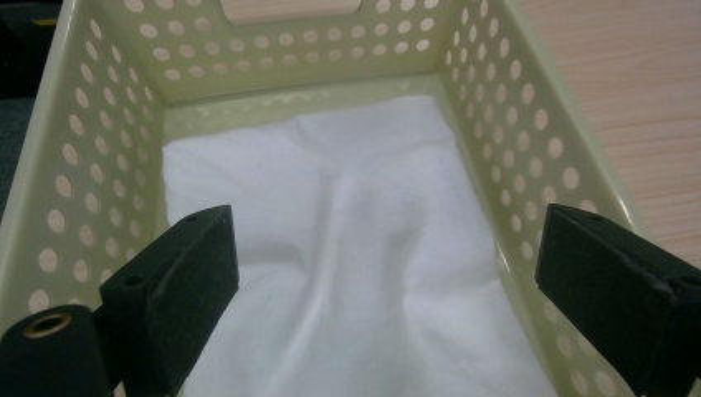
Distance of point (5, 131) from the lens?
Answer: 1.006 metres.
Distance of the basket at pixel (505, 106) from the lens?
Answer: 0.183 metres.
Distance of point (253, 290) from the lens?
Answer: 0.167 metres.
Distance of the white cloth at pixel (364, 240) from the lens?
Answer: 0.179 metres.
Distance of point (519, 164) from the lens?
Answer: 0.177 metres.
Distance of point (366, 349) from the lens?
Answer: 0.157 metres.
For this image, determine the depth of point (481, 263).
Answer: 0.186 metres.
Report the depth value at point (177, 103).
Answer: 0.242 metres.
